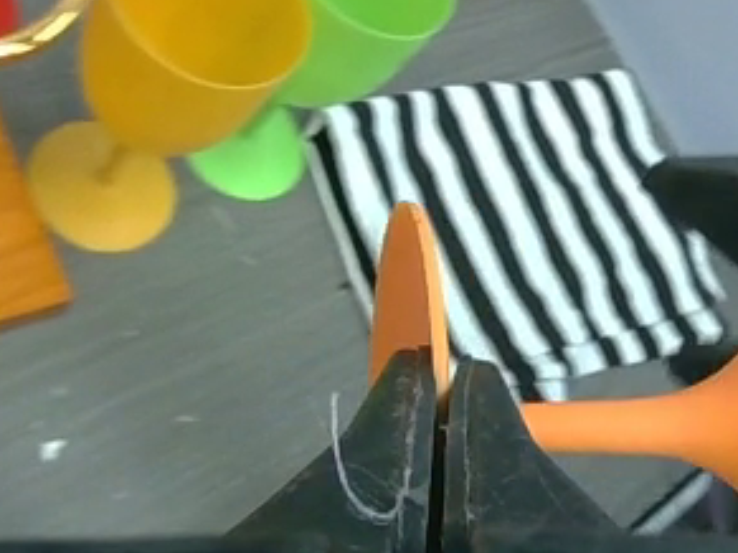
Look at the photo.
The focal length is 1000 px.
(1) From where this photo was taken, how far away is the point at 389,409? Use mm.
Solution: It's about 120 mm away.
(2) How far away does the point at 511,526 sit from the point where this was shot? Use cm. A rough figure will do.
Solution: It's about 9 cm away.
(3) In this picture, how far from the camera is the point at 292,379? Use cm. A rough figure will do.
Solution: Looks like 53 cm.
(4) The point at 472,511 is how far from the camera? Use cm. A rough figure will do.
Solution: About 9 cm from the camera.
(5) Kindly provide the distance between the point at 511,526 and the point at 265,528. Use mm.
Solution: The distance is about 21 mm.
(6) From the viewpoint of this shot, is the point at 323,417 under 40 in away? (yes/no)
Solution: yes
